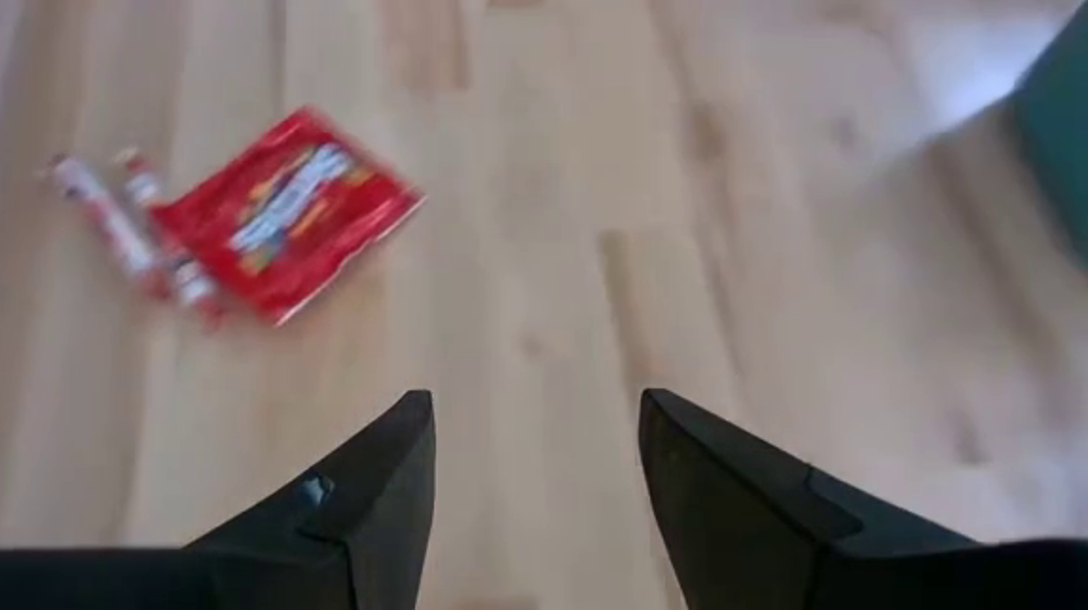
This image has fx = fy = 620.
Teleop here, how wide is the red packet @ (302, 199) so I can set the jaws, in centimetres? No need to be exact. roughly 8 centimetres
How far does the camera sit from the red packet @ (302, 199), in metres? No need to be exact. 0.25 metres or so.
